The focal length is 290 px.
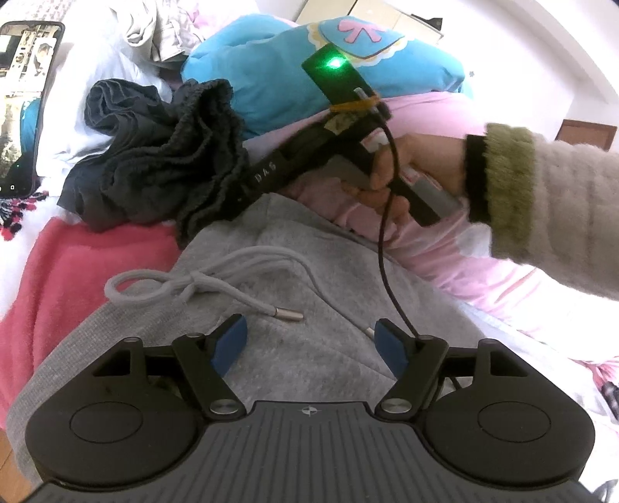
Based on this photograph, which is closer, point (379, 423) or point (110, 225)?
point (379, 423)

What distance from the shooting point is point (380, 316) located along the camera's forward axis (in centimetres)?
23.4

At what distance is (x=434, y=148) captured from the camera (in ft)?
0.643

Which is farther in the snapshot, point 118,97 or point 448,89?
point 448,89

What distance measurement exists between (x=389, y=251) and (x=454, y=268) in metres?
0.099

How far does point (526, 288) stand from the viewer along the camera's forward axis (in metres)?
0.363

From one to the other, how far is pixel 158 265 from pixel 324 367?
123 mm

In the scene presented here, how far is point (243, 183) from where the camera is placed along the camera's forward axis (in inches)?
8.52

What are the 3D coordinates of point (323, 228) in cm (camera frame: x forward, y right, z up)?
(32.5, 1.2, 2.9)

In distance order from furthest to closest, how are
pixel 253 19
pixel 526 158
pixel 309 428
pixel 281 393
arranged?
pixel 253 19 → pixel 526 158 → pixel 281 393 → pixel 309 428

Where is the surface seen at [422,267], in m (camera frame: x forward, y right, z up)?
(0.364, 0.147, -0.017)

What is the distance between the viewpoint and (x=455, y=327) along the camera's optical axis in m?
0.284

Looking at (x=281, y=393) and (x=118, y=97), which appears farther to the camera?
(x=118, y=97)

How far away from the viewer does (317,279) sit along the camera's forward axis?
0.693 feet

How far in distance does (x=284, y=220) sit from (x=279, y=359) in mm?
165

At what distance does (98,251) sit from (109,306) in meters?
0.055

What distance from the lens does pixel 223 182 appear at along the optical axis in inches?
8.24

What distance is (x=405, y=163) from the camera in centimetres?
20.5

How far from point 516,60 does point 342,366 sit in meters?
3.276

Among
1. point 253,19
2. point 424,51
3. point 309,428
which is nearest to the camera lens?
point 309,428

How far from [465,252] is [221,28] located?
520 millimetres

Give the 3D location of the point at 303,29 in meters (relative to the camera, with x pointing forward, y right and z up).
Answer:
(0.273, -0.012, 0.275)

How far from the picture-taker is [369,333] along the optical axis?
20.4cm
